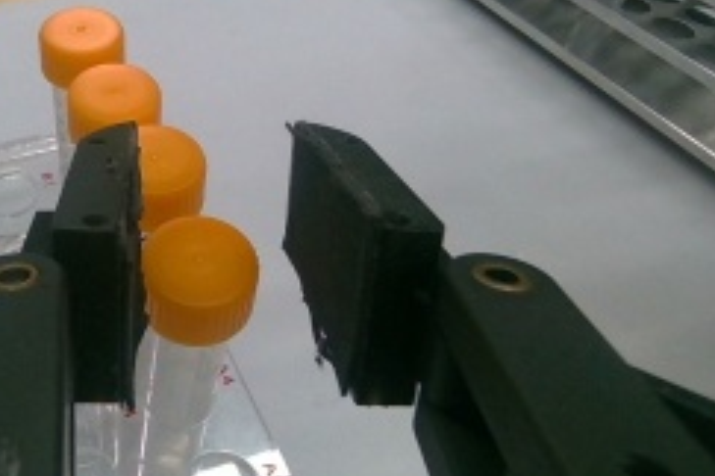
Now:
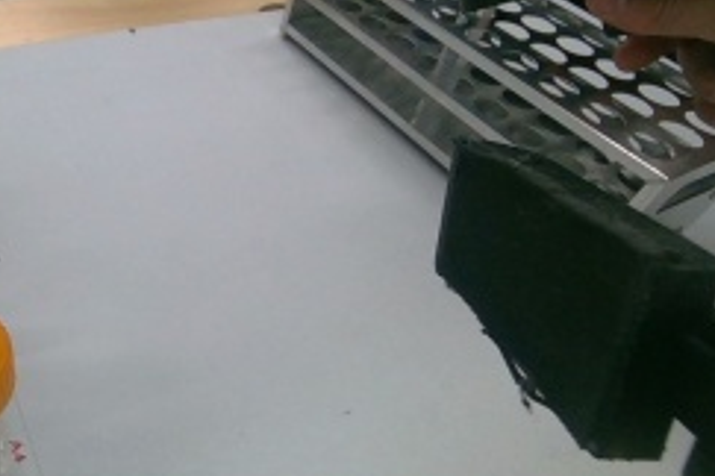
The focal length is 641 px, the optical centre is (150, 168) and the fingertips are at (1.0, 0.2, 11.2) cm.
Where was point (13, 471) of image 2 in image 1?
[223, 392]
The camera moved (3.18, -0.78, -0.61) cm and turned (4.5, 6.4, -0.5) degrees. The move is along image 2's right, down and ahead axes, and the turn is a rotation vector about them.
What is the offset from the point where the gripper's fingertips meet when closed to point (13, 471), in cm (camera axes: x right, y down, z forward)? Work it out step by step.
Match in image 1: (223, 392)
Lens distortion: small
Corrected for the turn = (223, 392) rotated by (-4.5, -6.4, 0.5) degrees = (150, 449)
Parallax in x = 150 - 13 = 137 px
Pixels from centre = 150 - 150 = 0 px
Depth = (focal length * move right - pixels from centre * move ahead) / parallax = (641 * 3.18 - 0 * (-0.61)) / 137 = (2038.38 - 0) / 137 = 2038.38 / 137 = 14.9 cm
Right of the camera = (x - centre x) * depth / focal length = (13 - 150) * 14.9 / 641 = -3.2 cm
Down from the camera = (y - centre y) * depth / focal length = (471 - 168) * 14.9 / 641 = 7.0 cm
From the fingertips = (right, down, depth) - fingertips = (-3.2, 7.0, 14.9) - (1.0, 0.2, 11.2) = (-4.2, 6.8, 3.7) cm
Would the fingertips close on that exact spot? no
